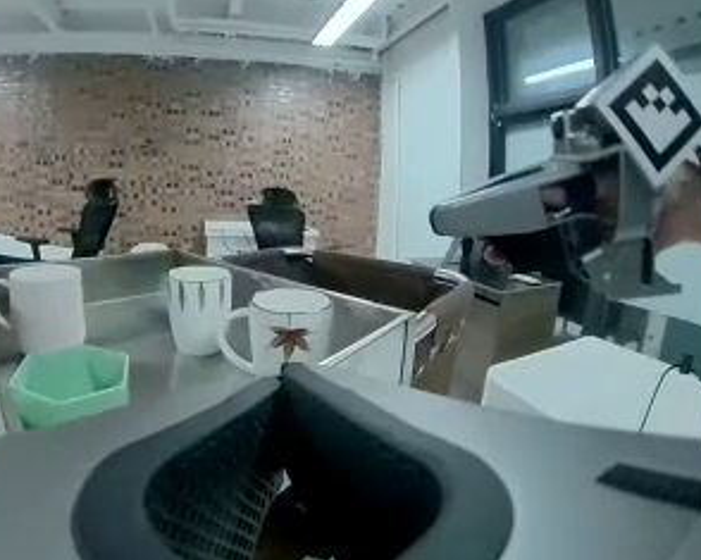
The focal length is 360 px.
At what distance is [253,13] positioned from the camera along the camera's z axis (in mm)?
2704

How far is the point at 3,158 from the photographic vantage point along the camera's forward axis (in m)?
2.25

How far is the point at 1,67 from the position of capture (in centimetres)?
198.9

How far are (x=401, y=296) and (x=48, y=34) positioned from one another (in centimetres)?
386.4

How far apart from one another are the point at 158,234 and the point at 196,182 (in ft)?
2.06

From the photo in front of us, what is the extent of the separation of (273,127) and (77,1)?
225.8 cm

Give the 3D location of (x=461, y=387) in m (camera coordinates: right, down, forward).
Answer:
(0.609, 0.593, 2.018)

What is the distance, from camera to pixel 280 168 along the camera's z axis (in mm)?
3392

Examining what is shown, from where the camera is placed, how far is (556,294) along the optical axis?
1937 mm

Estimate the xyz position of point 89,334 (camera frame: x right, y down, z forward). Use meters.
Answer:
(-0.330, 0.086, 0.397)

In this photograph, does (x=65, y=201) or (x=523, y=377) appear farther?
(x=65, y=201)

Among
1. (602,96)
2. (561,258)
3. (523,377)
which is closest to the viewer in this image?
(602,96)

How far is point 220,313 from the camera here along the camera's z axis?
1.302 feet

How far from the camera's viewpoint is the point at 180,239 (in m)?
3.16

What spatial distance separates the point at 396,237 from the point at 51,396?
354.7 cm

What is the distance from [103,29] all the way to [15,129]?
4.270 feet

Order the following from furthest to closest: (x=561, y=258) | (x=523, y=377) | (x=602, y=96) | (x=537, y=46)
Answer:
(x=537, y=46), (x=523, y=377), (x=561, y=258), (x=602, y=96)

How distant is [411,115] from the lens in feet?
10.45

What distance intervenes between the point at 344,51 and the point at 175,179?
221.7 cm

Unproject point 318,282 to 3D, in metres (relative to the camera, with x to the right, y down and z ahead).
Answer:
(-0.070, 0.006, 0.809)

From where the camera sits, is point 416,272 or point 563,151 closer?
point 563,151

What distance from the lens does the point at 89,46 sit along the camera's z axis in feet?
7.48

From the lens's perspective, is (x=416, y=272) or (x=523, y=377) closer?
(x=416, y=272)
